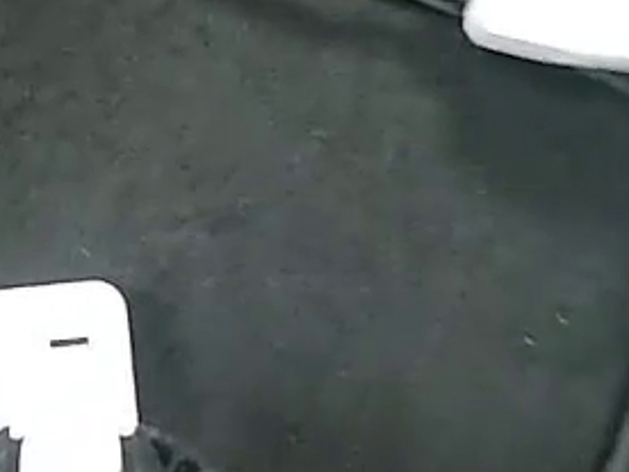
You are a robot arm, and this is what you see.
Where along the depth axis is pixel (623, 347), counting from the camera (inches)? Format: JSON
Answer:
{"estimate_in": 7.7}
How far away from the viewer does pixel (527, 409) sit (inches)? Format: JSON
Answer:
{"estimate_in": 7.5}
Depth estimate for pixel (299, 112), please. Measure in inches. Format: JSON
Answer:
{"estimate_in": 7.3}
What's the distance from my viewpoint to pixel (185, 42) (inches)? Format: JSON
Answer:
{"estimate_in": 7.2}
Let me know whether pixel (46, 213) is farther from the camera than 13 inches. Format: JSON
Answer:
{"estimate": false}
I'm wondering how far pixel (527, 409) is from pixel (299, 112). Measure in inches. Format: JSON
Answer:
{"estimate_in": 2.6}
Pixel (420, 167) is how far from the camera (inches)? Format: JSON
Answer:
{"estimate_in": 7.5}
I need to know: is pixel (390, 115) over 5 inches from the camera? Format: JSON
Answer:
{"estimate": true}
